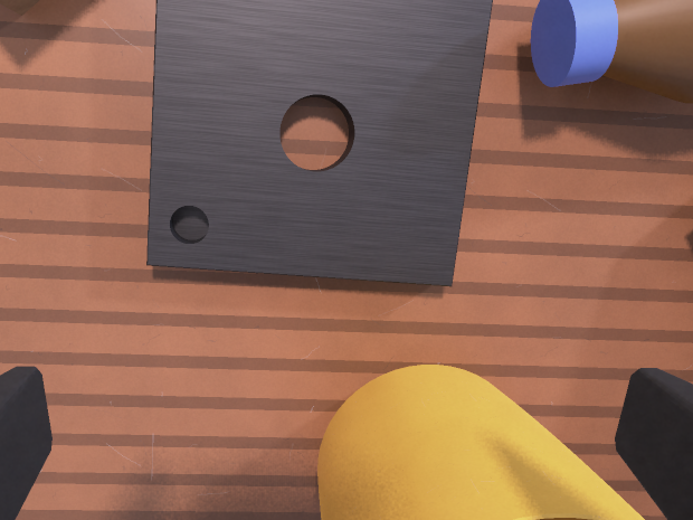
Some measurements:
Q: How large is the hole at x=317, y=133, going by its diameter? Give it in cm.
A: 2.6 cm
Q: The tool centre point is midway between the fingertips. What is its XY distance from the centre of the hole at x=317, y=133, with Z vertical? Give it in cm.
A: 4.8 cm
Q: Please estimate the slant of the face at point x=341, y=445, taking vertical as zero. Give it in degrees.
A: 3°
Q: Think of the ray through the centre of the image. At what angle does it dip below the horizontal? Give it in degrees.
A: 76°
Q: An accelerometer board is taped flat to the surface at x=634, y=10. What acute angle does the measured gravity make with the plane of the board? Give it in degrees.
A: 62°
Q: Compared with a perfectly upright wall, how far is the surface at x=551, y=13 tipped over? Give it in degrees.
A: 0°
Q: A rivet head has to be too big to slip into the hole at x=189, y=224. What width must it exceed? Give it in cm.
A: 1.4 cm
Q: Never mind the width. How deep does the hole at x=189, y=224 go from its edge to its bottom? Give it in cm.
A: 0.9 cm
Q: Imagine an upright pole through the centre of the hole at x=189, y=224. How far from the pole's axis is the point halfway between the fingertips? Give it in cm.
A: 4.0 cm
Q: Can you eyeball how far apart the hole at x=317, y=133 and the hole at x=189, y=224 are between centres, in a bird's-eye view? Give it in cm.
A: 5.6 cm
